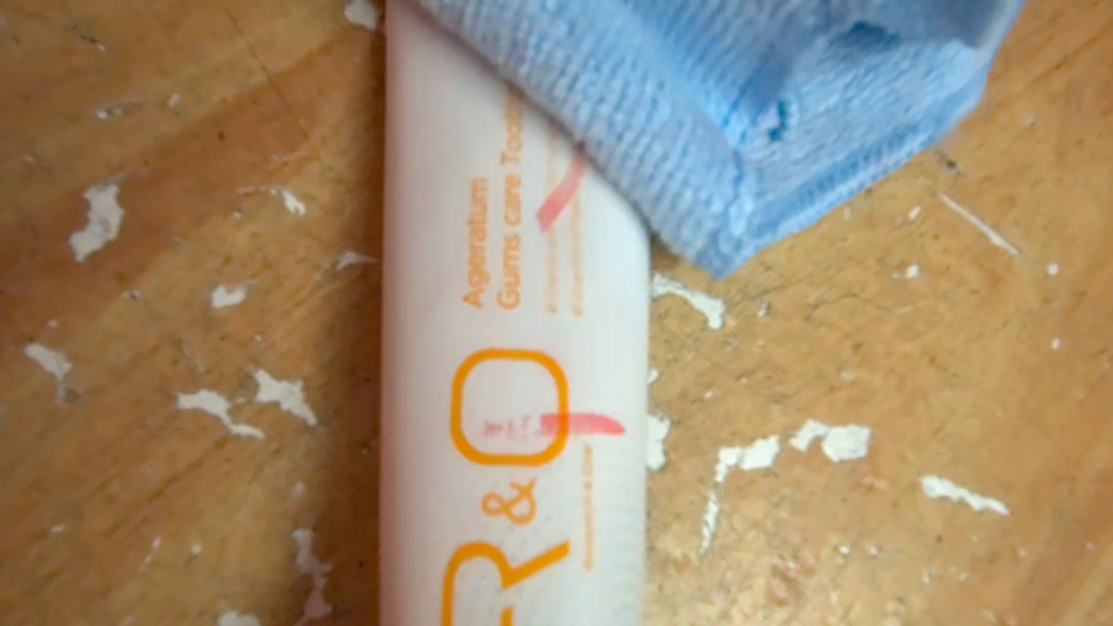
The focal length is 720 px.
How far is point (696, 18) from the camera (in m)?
0.091
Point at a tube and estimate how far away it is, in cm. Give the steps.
Location: (513, 243)
Opposite edges: (380, 513), (644, 517)
Size in pixels = sqrt((644 - 380)^2 + (517 - 513)^2) = 264 px
Physical size ≈ 3.3 cm
Depth = focal length * physical size / size in pixels = 720 * 3.3 / 264 = 9.0 cm
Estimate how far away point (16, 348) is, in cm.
9.6
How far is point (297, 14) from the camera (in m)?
0.114
